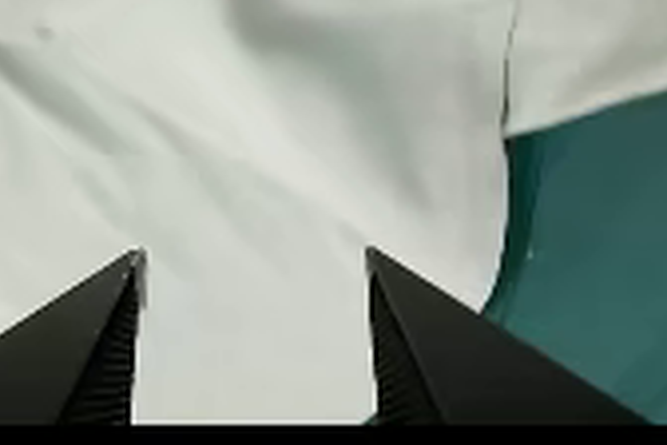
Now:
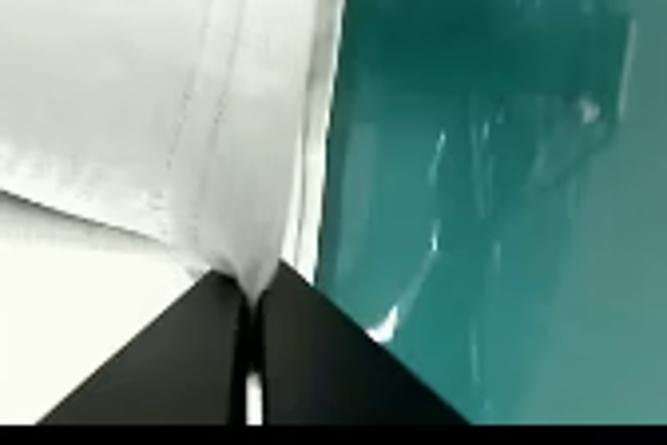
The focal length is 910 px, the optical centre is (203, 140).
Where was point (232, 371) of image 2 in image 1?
on the gripper
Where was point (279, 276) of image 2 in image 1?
on the gripper
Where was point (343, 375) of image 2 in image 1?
on the gripper
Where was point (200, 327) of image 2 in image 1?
on the gripper
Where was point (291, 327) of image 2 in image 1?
on the gripper
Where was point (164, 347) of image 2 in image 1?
on the gripper
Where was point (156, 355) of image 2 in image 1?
on the gripper
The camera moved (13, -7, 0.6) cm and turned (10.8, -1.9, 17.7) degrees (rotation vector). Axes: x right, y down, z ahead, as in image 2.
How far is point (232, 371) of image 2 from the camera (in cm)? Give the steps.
Same point in image 1: it moves with the camera, so can't triangulate
Depth ≈ 11.6 cm
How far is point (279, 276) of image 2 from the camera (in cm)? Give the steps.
Same point in image 1: it moves with the camera, so can't triangulate
Depth ≈ 15.3 cm
